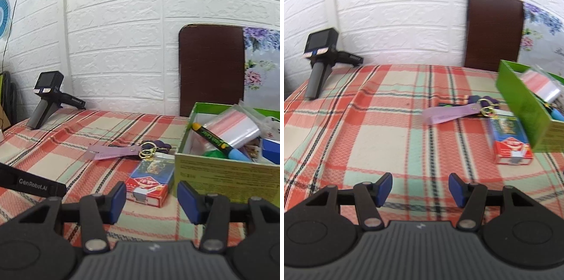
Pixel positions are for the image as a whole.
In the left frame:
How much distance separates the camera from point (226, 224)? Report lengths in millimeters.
approximately 66mm
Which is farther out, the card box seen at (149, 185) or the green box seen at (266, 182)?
the card box
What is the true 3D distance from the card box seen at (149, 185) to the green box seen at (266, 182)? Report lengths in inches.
approximately 5.8in
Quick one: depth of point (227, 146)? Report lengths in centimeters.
approximately 26.9cm
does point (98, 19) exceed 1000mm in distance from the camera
no
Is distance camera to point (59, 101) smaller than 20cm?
no
